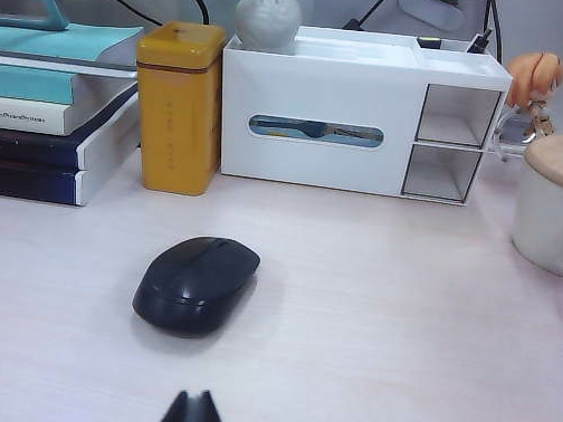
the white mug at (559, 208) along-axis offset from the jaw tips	24.2 centimetres
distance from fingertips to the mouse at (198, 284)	21.3 centimetres
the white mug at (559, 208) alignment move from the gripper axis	right: 22.5 centimetres; down: 11.1 centimetres
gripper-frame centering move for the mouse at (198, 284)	left: 2.1 centimetres; down: 12.4 centimetres
